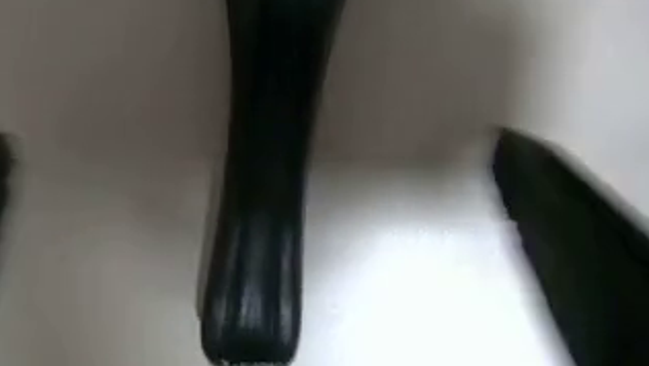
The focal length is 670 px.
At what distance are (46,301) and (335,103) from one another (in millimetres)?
84

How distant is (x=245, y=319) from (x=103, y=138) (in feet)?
0.170

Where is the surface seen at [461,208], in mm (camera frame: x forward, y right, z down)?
(160, 30, 6)

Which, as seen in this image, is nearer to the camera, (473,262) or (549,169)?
(549,169)

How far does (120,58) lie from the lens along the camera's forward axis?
5.58 inches

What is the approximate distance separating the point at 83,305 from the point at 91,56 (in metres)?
0.061

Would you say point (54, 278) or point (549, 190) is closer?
point (549, 190)

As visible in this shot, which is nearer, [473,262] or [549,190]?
[549,190]

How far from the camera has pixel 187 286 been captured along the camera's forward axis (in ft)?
0.523

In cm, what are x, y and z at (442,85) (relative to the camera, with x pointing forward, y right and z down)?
(15.1, 2.5, -2.1)

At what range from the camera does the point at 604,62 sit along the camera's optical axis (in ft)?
0.506

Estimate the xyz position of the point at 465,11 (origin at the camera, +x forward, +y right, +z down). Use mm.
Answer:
(147, 29, -36)

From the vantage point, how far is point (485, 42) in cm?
15.0

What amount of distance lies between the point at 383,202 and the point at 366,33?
38 mm

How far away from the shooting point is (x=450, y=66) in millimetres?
150

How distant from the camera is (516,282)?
0.167 meters

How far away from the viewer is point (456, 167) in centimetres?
15.7

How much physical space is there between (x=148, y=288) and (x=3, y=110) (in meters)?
0.054

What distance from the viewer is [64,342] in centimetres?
16.0

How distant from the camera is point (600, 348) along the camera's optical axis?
10.4cm
